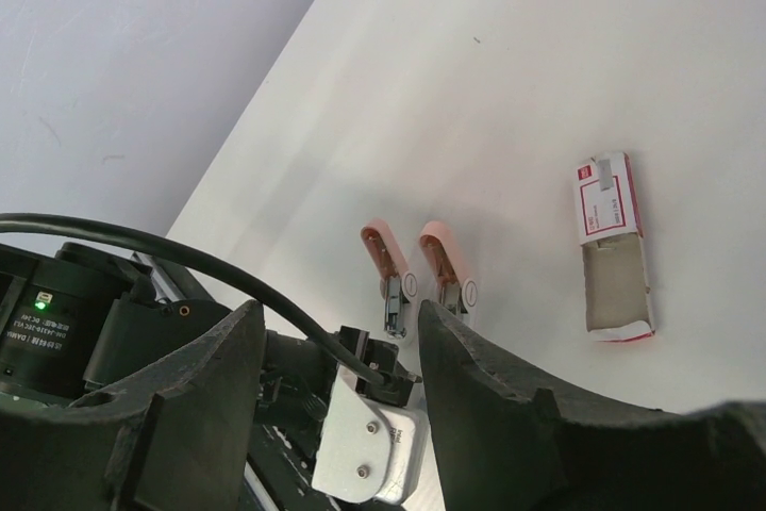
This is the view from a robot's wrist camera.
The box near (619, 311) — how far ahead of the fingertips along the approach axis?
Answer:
0.080 m.
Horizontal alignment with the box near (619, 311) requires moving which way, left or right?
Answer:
I'd say right.
